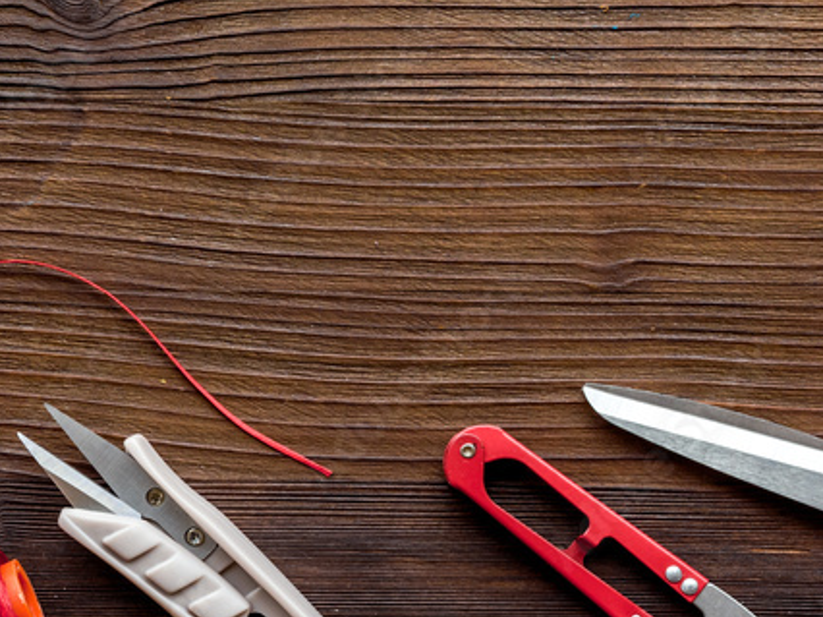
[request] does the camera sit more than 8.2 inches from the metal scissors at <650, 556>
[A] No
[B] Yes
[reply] B
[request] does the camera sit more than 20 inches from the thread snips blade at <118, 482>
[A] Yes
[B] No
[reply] B
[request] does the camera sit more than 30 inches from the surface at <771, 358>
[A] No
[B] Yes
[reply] A
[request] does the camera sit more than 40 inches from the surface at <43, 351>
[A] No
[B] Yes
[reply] A
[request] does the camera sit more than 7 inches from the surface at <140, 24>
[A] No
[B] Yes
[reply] B
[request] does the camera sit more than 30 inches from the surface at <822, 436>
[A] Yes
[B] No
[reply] B
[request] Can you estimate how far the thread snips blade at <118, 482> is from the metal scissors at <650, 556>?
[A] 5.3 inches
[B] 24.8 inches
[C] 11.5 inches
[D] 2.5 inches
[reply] A
